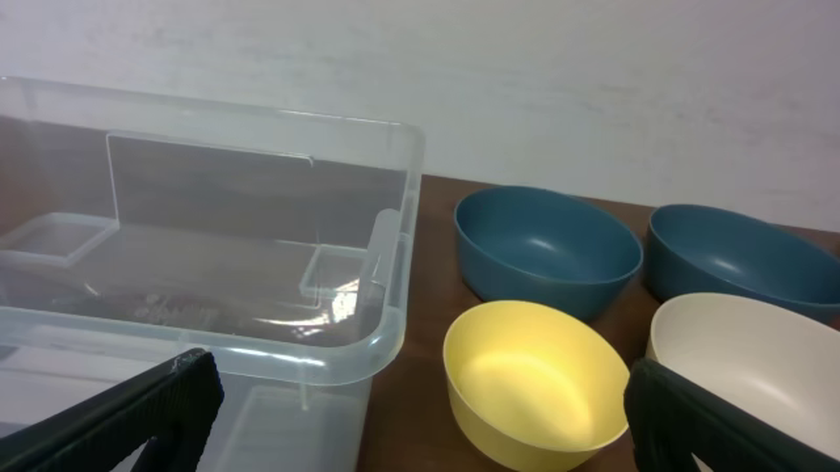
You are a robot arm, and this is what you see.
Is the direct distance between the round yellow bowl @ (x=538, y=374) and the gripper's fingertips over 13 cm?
Yes

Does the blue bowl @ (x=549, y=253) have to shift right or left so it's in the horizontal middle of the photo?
Left

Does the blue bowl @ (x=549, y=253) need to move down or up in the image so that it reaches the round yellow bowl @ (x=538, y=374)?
Down

